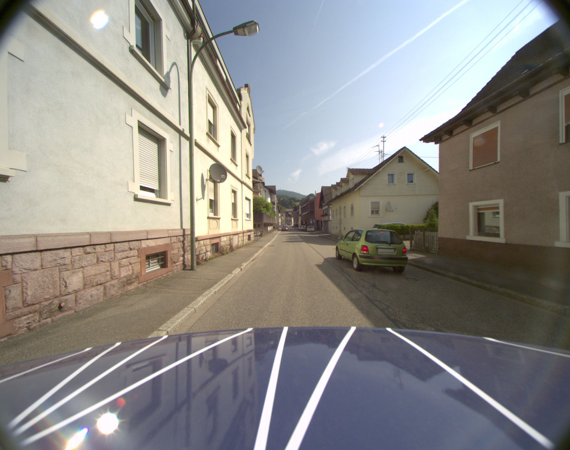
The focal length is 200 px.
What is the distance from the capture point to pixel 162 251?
5469 millimetres

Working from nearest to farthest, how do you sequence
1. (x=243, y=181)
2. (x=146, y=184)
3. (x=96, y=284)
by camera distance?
(x=96, y=284) → (x=146, y=184) → (x=243, y=181)

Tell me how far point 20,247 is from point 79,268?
31.3 inches

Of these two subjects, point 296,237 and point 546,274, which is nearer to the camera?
point 546,274

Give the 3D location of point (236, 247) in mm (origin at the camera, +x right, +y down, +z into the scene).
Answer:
(-3139, 1298, 12549)

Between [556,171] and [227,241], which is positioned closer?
[556,171]

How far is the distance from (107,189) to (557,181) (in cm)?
1078

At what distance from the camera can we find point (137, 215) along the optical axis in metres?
4.64

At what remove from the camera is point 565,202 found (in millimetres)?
5177

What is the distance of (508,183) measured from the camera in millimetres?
6459

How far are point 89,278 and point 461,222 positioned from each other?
11739 mm

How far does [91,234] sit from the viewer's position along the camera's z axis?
357cm

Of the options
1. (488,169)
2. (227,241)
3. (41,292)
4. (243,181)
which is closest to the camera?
(41,292)

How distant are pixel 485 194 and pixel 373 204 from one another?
12783 mm

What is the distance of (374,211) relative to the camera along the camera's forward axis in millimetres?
20285

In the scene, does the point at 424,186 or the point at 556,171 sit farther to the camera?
the point at 424,186

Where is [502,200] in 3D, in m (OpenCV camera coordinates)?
(7.20, -0.88, 6.67)

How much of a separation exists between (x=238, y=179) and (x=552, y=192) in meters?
13.0

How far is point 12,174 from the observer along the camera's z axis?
102 inches

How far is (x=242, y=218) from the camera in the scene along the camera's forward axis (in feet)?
47.0

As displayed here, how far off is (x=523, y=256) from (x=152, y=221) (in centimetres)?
1080

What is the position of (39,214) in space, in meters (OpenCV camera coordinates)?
(-3.51, -0.18, 2.85)

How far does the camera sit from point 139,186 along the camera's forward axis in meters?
4.97
